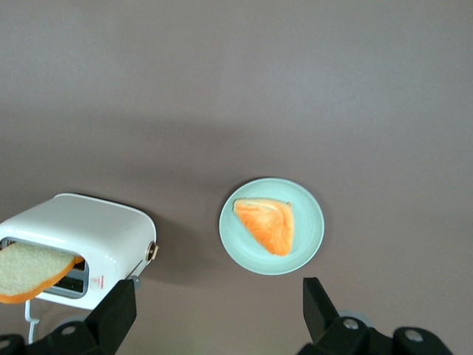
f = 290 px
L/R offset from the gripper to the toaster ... Left 0.20 m
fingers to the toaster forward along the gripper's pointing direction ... 0.31 m
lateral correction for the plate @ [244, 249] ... Right
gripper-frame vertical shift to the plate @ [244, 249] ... Down 0.14 m
